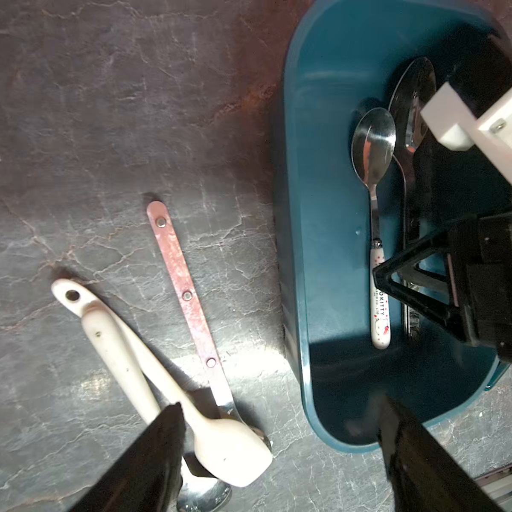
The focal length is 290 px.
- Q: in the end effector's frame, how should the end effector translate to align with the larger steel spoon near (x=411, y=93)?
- 9.1 cm right; 9.1 cm up
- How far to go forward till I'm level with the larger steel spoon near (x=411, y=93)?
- roughly 16.9 cm
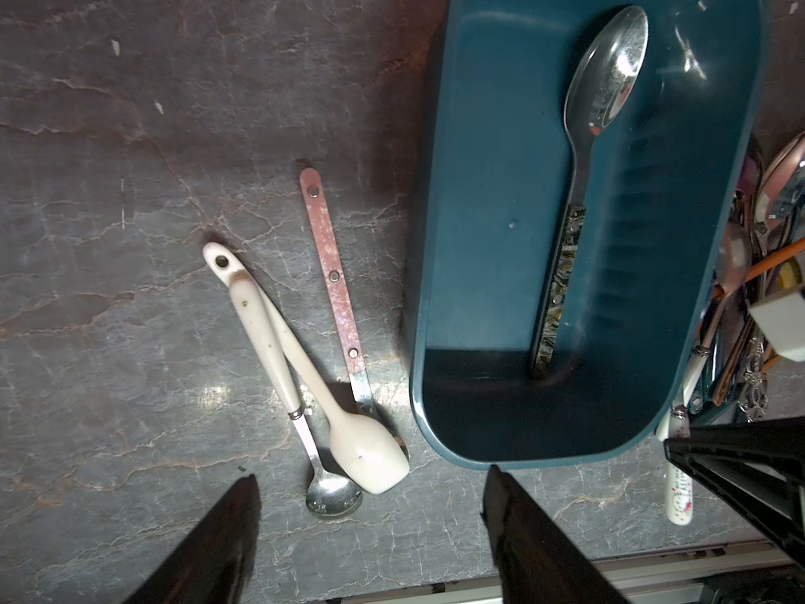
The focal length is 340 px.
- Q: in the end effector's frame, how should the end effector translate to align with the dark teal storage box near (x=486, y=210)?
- 7.2 cm right; 3.8 cm up
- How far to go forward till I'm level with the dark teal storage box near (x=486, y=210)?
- roughly 15.4 cm
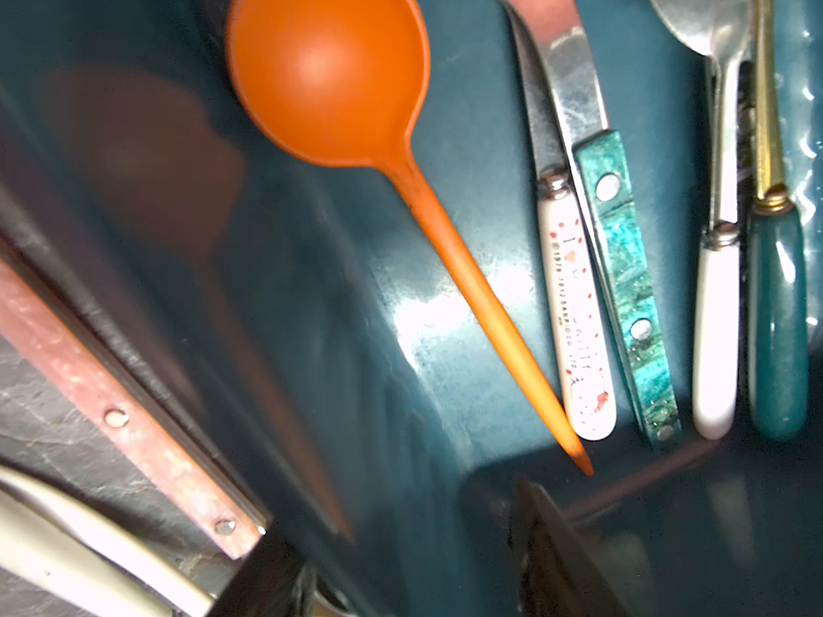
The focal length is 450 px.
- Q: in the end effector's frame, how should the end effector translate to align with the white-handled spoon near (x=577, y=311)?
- 4.6 cm right; 1.8 cm up
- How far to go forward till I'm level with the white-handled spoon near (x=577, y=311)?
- roughly 4.5 cm
